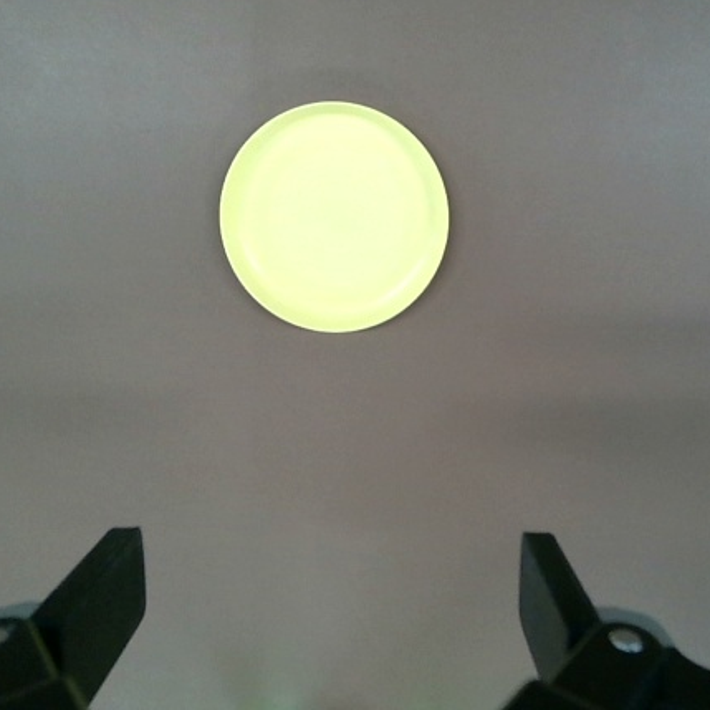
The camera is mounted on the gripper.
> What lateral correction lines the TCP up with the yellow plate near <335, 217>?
0.9 inches to the left
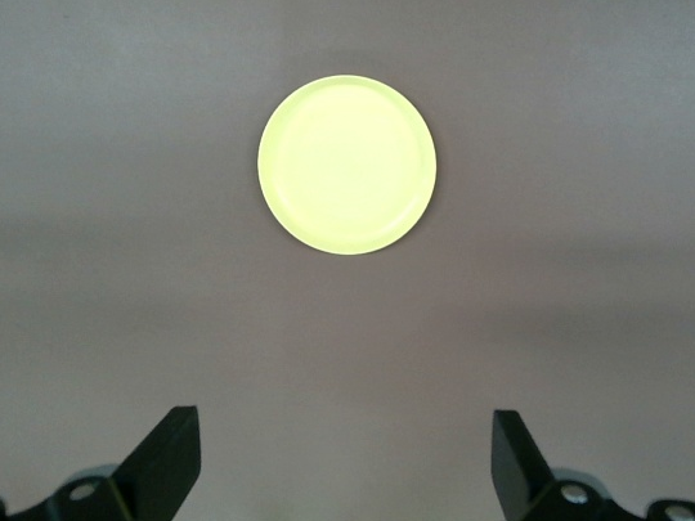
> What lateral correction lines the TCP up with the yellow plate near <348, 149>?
0.9 inches to the left
